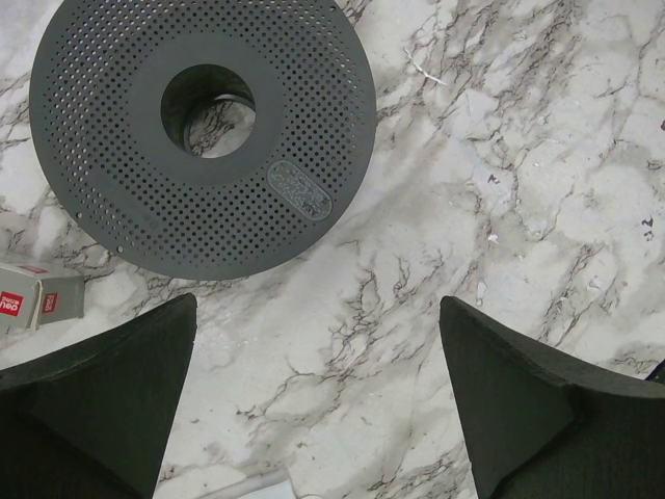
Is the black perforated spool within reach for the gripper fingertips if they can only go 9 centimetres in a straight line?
no
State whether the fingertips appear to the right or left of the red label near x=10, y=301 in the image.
right
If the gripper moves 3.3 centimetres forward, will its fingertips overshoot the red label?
no
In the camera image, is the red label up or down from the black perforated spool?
down
